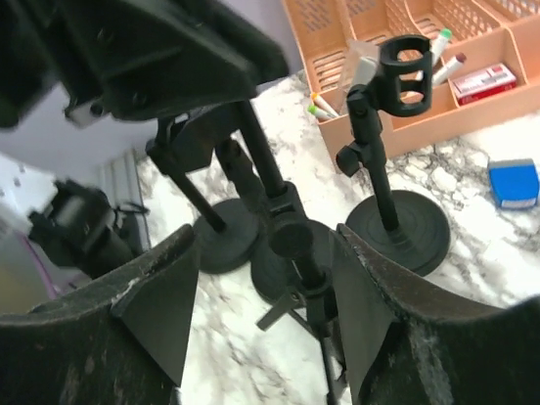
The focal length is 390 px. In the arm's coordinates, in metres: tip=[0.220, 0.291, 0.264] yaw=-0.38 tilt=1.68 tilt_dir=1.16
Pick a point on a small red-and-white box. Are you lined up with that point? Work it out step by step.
Small red-and-white box: pixel (494, 79)
Going straight down, the gripper lands at: (325, 338)
Offset right in the picture ≈ 0.219 m
Offset up in the picture ≈ 0.327 m
Picture right, in the arm's axes = (cos(yaw), sin(yaw)) = (cos(-0.38), sin(-0.38)) = (0.929, -0.371)
Picture up, in the arm's axes = (-sin(yaw), cos(yaw)) = (0.371, 0.929)
Move = offset right × picture right + offset up × picture up = 0.219 × (0.929, -0.371) + 0.327 × (0.371, 0.929) = (0.325, 0.223) m
Goal = tip + move = (0.220, 0.291) + (0.325, 0.223) = (0.545, 0.514) m
Length of the move = √(0.325² + 0.223²) = 0.394 m
Lined up (within 0.02 m)? 0.394 ≥ 0.02, so no
